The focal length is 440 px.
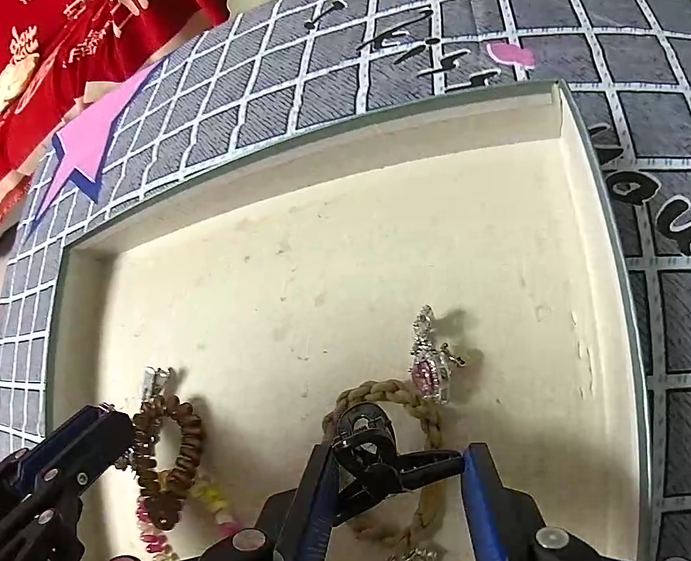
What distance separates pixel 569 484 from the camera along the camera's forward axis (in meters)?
0.12

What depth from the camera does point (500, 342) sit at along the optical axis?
5.61 inches

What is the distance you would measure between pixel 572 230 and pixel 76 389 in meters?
0.28

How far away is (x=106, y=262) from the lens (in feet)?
0.86

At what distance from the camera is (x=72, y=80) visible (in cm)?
79.2

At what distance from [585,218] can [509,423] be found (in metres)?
0.08

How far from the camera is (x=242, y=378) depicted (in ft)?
0.60

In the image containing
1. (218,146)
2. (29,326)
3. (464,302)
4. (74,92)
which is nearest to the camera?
(464,302)

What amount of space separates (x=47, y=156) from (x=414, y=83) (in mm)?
442

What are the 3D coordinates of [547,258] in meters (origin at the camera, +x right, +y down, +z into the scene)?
(0.072, -0.010, 0.144)

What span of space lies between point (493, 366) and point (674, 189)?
0.10 m

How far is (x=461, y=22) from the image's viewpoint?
0.20 metres

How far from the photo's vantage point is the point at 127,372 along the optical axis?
0.731 ft

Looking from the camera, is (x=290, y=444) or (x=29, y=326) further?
(x=29, y=326)

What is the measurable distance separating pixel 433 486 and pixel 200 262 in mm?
156

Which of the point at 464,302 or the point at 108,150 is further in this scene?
the point at 108,150

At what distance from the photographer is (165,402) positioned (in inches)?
7.43

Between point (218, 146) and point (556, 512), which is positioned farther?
point (218, 146)

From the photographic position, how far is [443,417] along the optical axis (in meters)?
0.14

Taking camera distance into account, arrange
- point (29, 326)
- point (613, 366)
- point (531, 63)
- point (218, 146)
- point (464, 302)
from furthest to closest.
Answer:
point (29, 326) → point (218, 146) → point (531, 63) → point (464, 302) → point (613, 366)

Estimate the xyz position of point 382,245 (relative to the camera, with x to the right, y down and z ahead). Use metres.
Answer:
(0.015, -0.014, 0.173)

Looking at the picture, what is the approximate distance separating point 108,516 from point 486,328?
23.9 centimetres

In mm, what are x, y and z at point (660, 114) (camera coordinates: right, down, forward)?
(129, -78, 141)
